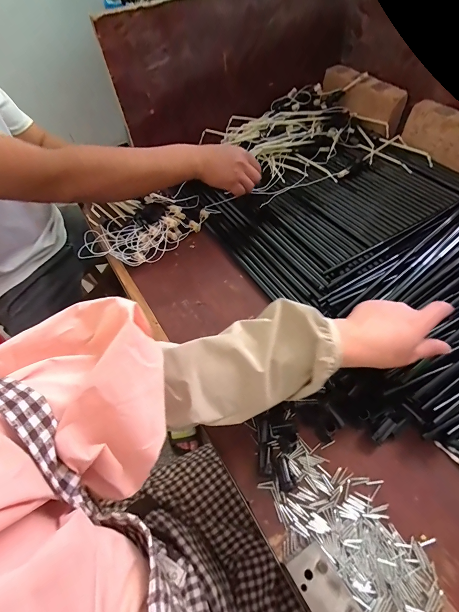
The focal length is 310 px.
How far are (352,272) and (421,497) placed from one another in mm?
326

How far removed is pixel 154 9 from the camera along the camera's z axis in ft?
1.880

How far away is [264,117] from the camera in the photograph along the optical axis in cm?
77.0

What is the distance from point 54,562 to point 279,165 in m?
0.766

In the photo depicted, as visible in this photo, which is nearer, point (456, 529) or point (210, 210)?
point (456, 529)

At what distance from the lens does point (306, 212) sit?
65.8cm

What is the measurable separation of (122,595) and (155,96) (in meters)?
0.799

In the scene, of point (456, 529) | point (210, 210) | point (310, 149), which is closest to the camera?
point (456, 529)

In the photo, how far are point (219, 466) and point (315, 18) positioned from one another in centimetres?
101.3

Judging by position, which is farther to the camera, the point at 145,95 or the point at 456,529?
the point at 145,95

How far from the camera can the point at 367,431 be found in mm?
401

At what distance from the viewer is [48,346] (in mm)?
275

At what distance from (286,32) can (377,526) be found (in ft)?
3.165

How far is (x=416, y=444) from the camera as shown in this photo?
15.37 inches

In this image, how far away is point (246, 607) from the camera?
0.411m

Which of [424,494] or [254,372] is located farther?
[424,494]

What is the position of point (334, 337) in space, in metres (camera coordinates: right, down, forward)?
(0.104, 0.031, 0.305)

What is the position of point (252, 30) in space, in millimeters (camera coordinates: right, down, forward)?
(51, -597, 664)

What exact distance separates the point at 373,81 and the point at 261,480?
35.85 inches

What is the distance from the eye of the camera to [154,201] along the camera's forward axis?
0.600 m

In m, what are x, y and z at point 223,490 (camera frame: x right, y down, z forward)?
(-0.009, 0.297, 0.494)

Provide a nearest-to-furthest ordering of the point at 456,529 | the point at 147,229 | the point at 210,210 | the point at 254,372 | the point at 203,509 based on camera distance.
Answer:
the point at 254,372, the point at 456,529, the point at 203,509, the point at 147,229, the point at 210,210

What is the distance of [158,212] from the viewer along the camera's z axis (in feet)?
1.993
